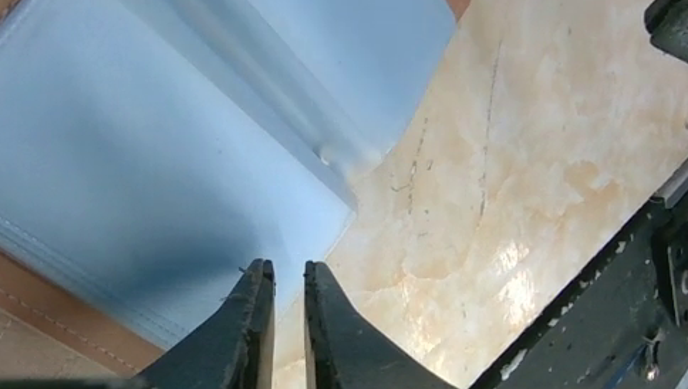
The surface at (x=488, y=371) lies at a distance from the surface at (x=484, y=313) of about 26 mm.
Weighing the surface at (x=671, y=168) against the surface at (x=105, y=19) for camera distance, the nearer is the surface at (x=105, y=19).
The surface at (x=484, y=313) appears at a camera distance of 245 mm.
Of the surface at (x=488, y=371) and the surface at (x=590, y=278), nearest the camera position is the surface at (x=488, y=371).
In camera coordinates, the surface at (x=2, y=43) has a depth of 115 mm.
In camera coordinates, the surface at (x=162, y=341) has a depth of 144 mm.
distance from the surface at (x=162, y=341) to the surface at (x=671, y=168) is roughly 302 mm
